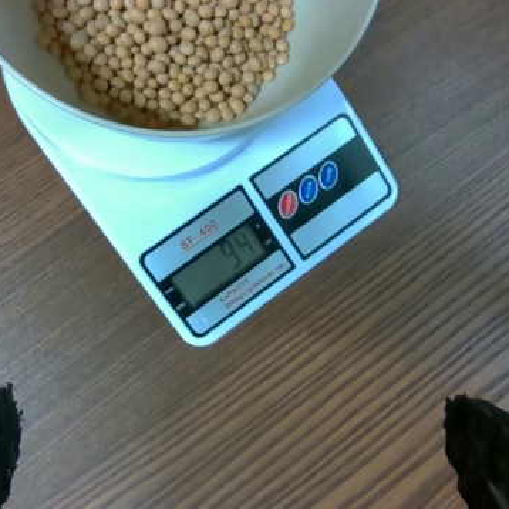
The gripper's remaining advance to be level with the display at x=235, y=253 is 0.16 m.
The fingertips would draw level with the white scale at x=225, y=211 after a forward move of 0.16 m.
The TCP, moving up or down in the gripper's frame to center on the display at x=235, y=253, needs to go 0.04 m down.
